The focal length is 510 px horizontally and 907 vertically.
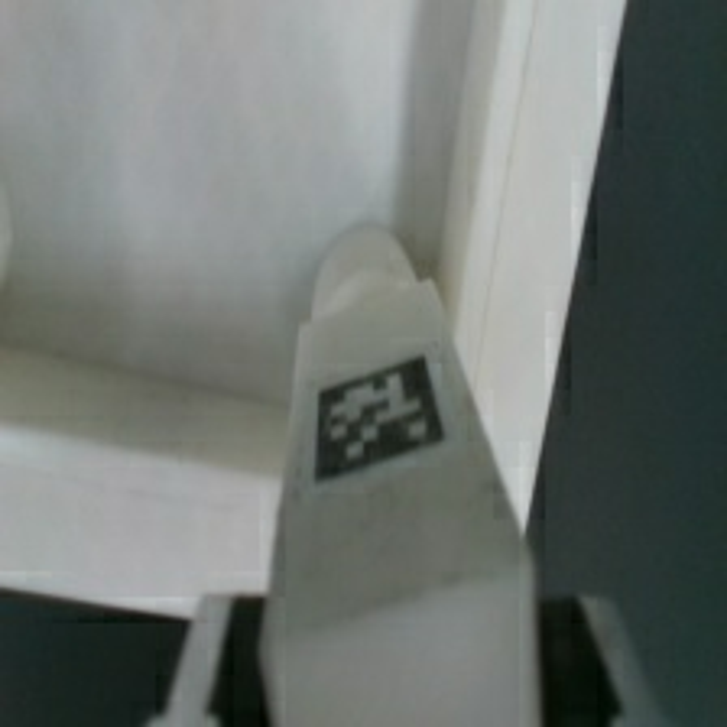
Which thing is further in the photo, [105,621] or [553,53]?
[105,621]

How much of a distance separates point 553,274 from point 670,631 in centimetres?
11.5

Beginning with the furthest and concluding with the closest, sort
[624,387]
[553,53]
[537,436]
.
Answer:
1. [624,387]
2. [537,436]
3. [553,53]

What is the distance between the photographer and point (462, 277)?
126 mm

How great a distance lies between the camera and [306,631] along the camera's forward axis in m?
0.061

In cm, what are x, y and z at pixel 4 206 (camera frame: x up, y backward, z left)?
(2.3, -13.8, 9.8)

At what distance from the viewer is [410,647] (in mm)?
62

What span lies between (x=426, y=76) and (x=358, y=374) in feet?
0.217

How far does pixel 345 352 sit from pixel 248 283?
2.18 inches

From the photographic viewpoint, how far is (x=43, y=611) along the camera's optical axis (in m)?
0.167

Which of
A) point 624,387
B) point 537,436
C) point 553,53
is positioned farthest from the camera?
point 624,387

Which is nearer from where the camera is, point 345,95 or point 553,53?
point 553,53

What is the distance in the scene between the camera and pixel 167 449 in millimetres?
132

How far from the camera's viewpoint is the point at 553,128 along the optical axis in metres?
0.120

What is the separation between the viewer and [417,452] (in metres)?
0.076

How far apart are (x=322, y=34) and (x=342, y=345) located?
5.7 centimetres

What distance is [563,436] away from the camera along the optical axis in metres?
0.171

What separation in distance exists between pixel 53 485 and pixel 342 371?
0.267ft

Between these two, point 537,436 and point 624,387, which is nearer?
point 537,436

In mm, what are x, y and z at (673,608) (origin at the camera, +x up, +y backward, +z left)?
(-52, -190, -112)

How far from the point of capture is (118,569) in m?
0.135

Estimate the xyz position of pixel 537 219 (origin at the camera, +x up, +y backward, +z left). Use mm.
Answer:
(19, -125, -41)

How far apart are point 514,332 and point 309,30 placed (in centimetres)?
7.0
